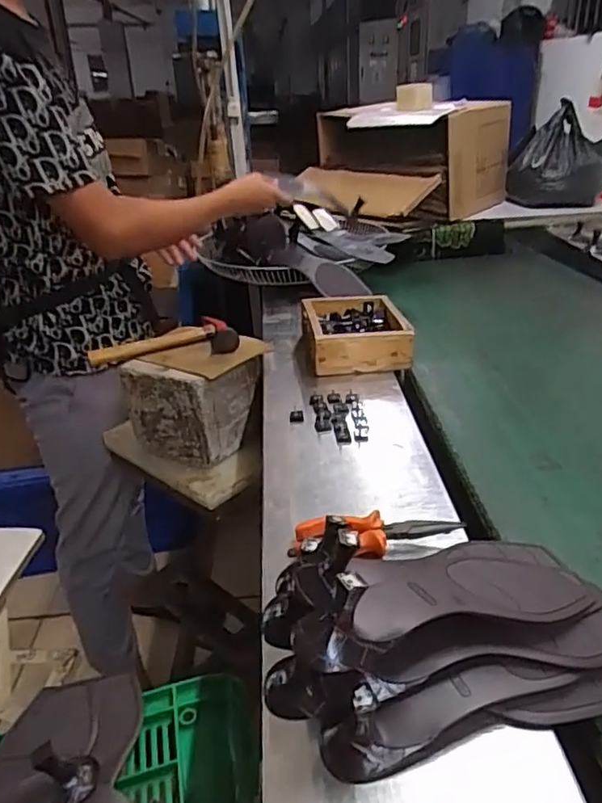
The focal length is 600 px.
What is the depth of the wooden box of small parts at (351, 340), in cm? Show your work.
Edge pixels: (304, 334), (415, 334)
Real size parallel to the image plane ≈ 18.0 cm
Apparent size = 415 − 304 = 111 px
Depth = focal length × real size / apparent size = 600 × 18.0 / 111 = 97.3 cm
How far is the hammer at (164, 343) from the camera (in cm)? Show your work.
Edge pixels: (88, 352), (238, 336)
Real size parallel to the image plane ≈ 22.9 cm
Apparent size = √((238 − 88)² + (352 − 336)²) = 151 px
Depth = focal length × real size / apparent size = 600 × 22.9 / 151 = 91.0 cm
